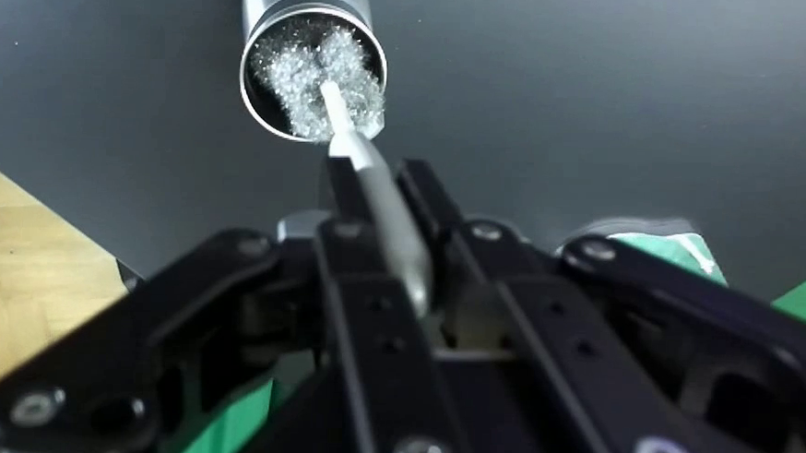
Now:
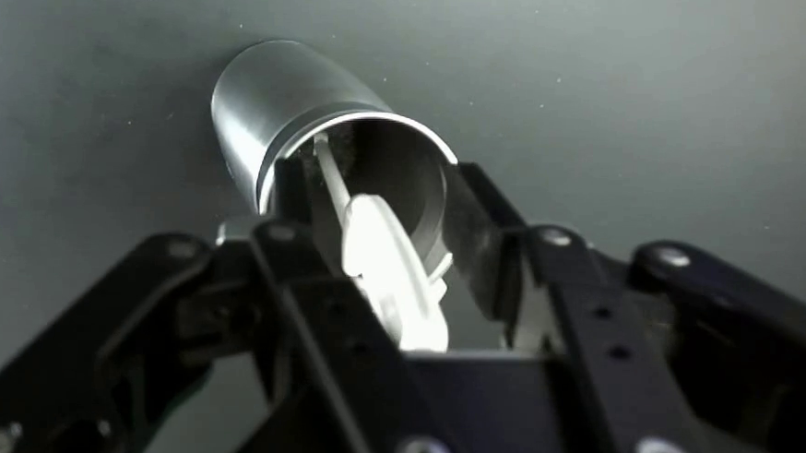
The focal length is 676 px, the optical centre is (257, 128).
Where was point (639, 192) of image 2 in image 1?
[593, 72]
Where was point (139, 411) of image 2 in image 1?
on the gripper
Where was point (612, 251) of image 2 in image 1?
[558, 119]
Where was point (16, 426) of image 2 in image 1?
on the gripper
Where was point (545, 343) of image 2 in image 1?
on the gripper
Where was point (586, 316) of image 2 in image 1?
on the gripper
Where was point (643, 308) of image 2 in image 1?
on the gripper
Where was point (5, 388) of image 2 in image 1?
on the gripper
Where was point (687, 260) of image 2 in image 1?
on the gripper
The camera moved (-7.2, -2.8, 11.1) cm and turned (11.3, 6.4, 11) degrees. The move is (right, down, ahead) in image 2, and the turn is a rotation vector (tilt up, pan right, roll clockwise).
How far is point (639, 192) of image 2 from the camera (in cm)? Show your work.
In image 1: (593, 72)
Lens distortion: small
With the camera's turn undone = (593, 72) rotated by (-11.3, -6.4, -11) degrees = (499, 152)
Parallax in x = 499 - 639 = -140 px
Pixels from centre = 499 - 257 = 242 px
Depth = (focal length * move right - pixels from centre * move ahead) / parallax = (676 * (-7.2) - 242 * 11.1) / (-140) = (-4867.2 - 2686.2) / (-140) = -7553.4 / (-140) = 54.0 cm
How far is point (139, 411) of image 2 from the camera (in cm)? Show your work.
In image 1: it moves with the camera, so can't triangulate
Depth by eye ~ 10.3 cm
